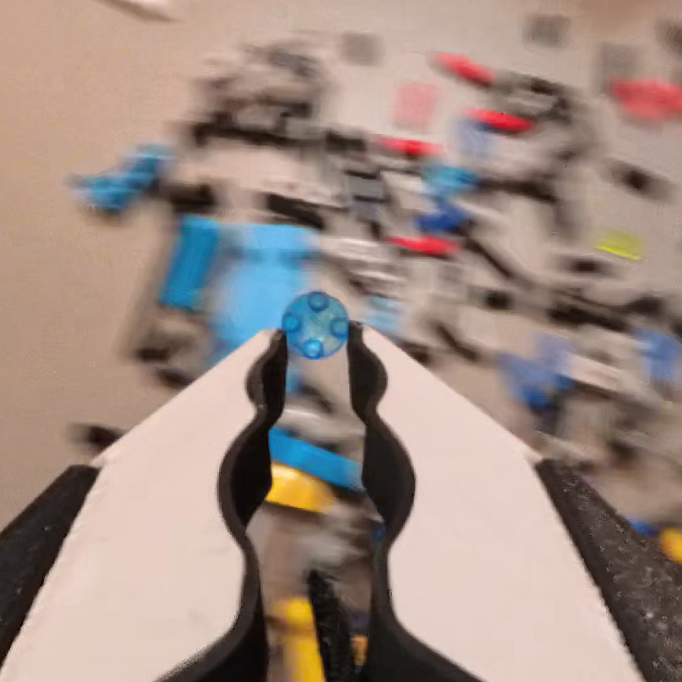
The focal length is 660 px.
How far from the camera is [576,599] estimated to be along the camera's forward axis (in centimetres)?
7.2

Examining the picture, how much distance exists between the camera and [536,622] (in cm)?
6.9

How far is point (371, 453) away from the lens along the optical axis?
0.344 feet

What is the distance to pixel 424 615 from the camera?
0.070 meters

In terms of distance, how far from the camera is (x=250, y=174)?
0.235m

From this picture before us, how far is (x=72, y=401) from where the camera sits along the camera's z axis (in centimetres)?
21.2

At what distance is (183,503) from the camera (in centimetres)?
8.5
